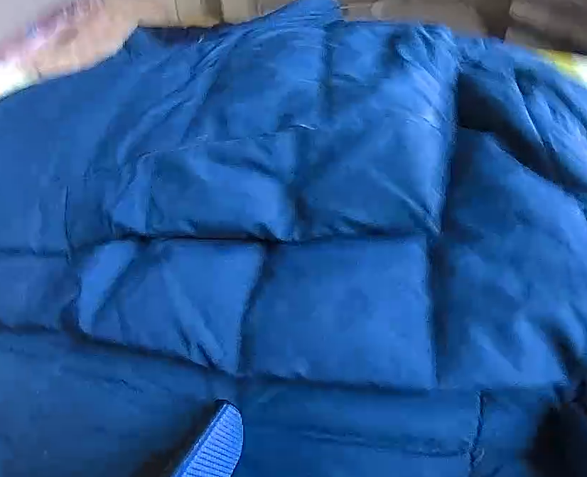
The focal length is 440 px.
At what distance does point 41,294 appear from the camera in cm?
15.5

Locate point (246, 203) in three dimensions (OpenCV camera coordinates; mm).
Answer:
(-15, -11, 141)

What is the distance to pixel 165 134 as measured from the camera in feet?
0.572

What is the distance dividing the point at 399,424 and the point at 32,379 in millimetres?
127

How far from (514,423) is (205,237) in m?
0.110

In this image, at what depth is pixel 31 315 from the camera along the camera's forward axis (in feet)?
0.491

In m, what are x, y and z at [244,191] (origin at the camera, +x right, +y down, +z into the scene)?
(-0.017, -0.015, 0.143)

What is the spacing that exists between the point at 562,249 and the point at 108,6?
120.3cm

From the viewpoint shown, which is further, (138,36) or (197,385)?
(138,36)

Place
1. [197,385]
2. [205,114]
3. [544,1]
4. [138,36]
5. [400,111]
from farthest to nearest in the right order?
1. [544,1]
2. [138,36]
3. [205,114]
4. [400,111]
5. [197,385]

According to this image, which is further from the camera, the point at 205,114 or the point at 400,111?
the point at 205,114

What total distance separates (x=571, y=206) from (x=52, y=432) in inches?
6.97

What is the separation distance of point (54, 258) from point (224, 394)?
104 millimetres

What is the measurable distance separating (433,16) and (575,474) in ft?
3.024

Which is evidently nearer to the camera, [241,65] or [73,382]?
[73,382]

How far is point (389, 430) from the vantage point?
0.097 m

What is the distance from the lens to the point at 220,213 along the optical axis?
0.141m

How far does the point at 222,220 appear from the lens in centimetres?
14.1

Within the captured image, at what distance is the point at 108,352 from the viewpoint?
0.131 meters

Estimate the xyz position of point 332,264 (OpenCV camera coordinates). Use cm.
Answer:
(1.1, 0.7, 12.8)

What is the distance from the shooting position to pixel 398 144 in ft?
0.451

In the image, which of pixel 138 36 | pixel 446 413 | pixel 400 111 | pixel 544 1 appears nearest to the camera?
pixel 446 413

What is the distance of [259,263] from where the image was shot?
0.136m
